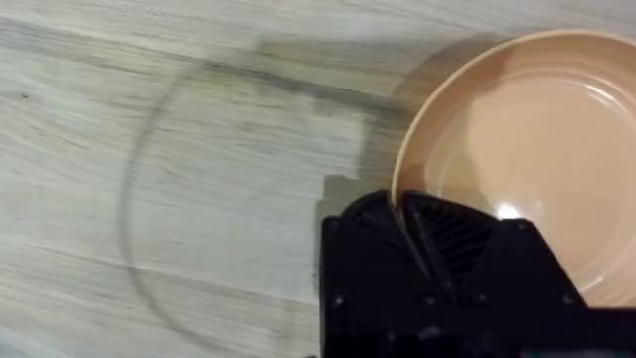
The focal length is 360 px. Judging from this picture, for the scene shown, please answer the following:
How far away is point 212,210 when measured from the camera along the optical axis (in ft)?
0.766

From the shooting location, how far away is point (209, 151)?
230mm

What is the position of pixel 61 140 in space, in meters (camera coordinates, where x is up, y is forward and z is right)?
(0.027, 0.234, -0.165)

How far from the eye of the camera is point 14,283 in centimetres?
24.6

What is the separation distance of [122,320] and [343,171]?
0.179 m

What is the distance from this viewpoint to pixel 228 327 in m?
0.240

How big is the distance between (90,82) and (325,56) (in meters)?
0.147

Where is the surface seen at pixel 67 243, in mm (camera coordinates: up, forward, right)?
(-40, 241, -166)

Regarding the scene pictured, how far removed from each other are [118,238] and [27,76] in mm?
116

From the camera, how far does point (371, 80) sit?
0.707 feet

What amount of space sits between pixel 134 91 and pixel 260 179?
95 millimetres

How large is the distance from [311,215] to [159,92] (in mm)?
121

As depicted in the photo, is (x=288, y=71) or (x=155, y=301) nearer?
(x=288, y=71)

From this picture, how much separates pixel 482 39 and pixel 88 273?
28.9 centimetres

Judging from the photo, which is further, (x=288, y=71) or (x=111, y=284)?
(x=111, y=284)

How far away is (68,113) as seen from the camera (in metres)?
0.230

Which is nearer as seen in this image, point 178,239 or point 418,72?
point 418,72

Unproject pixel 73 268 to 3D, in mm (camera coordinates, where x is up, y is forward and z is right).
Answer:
(-58, 243, -163)

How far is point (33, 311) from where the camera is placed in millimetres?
248

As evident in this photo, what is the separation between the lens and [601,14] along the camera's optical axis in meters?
0.216

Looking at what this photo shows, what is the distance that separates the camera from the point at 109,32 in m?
0.221
